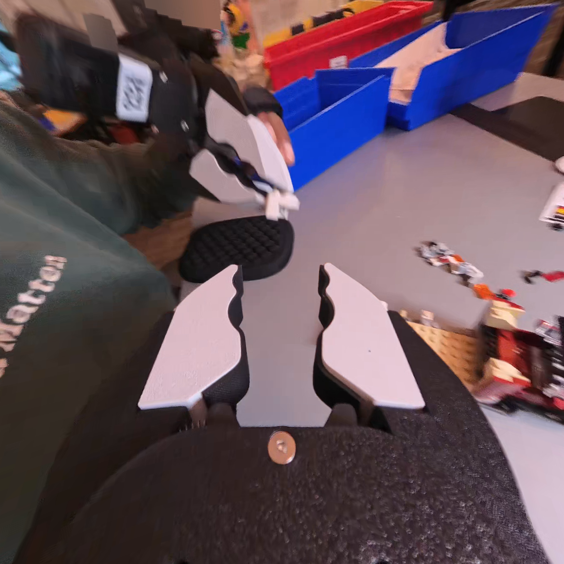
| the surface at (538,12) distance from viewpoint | 42.8 cm |
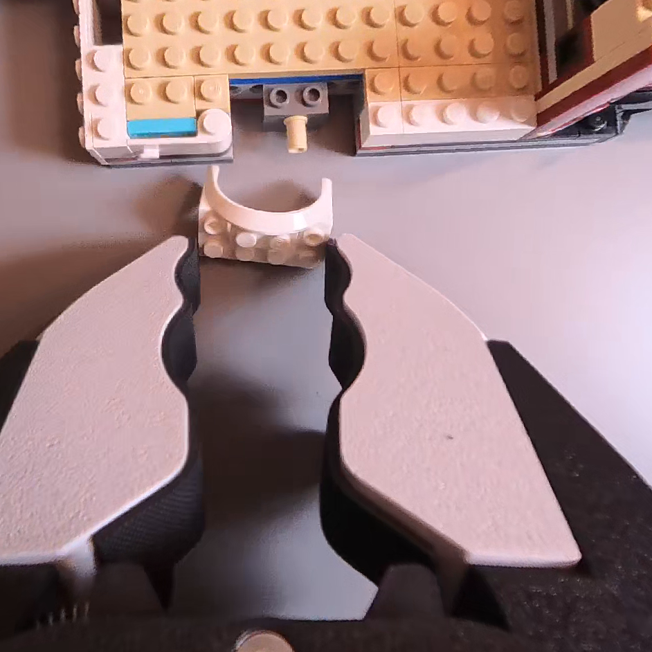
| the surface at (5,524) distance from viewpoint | 6.4 cm |
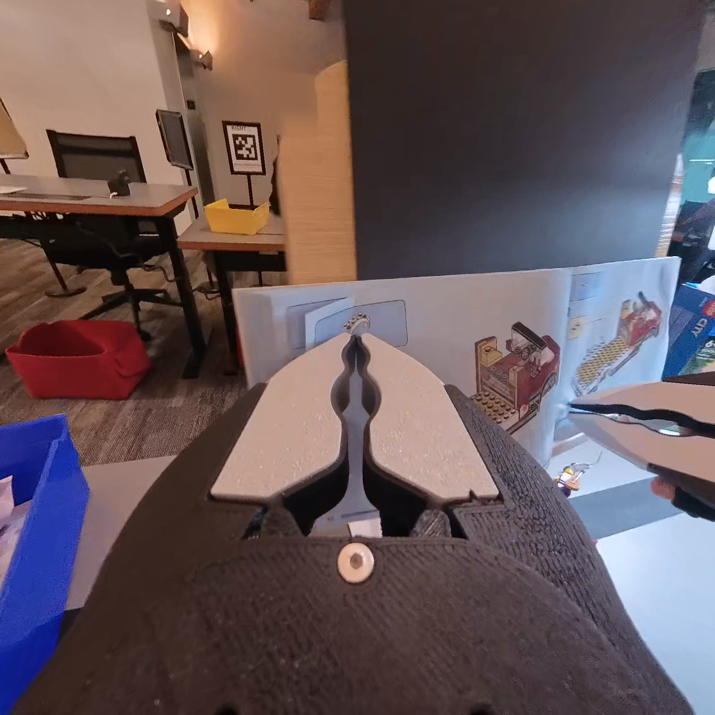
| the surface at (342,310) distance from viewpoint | 13.3 cm |
